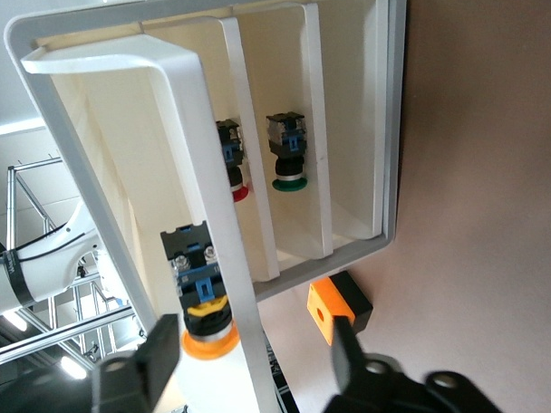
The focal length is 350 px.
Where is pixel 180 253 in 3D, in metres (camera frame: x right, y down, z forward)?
(-0.053, 0.026, 0.197)

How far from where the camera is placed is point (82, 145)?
0.240m

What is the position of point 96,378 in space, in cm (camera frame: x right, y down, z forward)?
(-5.5, 5.3, 10.8)

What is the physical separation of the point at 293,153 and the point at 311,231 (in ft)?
0.333

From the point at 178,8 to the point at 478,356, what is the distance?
1.305 ft

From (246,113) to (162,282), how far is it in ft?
0.596

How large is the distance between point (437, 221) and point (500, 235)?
0.065 m

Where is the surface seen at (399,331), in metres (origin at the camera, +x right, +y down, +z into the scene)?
(0.164, 0.167, 0.462)

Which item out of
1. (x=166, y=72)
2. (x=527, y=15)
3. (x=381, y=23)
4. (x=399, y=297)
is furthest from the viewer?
(x=399, y=297)

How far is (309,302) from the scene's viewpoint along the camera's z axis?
57.2cm

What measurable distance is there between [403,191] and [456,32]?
0.160 meters

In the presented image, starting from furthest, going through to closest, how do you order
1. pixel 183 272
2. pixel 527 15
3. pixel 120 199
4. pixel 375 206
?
pixel 375 206 → pixel 120 199 → pixel 527 15 → pixel 183 272

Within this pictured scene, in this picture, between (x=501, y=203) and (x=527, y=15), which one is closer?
(x=527, y=15)

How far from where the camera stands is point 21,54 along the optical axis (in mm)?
202

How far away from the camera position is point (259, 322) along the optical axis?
188 mm

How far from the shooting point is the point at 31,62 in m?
0.174

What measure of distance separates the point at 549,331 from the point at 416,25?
26.8cm

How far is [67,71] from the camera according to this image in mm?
153

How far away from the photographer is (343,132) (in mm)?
398

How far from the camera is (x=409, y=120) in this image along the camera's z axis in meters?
0.338

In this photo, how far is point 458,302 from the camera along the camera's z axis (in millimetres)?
346

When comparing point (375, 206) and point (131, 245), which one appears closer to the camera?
point (131, 245)

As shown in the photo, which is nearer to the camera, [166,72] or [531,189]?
[166,72]
